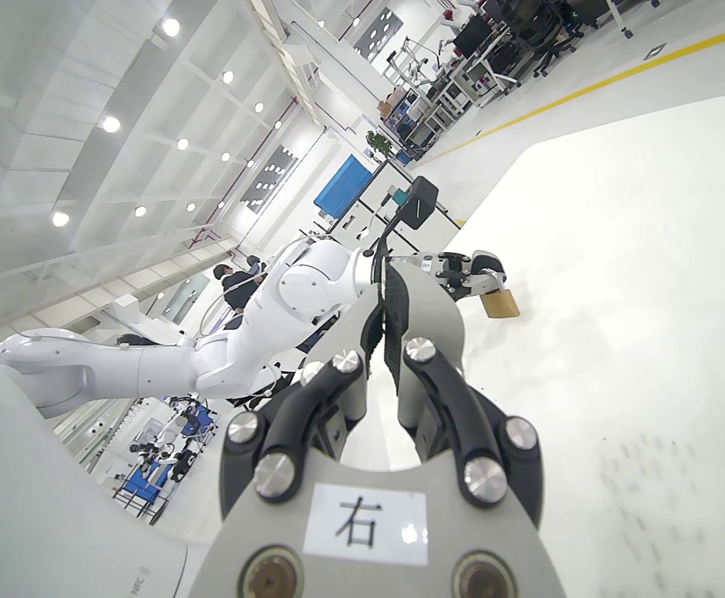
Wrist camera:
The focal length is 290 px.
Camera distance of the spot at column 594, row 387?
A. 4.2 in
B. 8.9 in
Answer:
B.
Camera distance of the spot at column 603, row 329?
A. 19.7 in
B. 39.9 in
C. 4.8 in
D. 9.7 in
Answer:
D.
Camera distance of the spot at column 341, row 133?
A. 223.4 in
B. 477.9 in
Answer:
A.
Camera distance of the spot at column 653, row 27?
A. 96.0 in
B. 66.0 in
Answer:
B.
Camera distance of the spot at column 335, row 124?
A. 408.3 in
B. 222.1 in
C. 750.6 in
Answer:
B.
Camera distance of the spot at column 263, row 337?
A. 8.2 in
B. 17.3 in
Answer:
B.
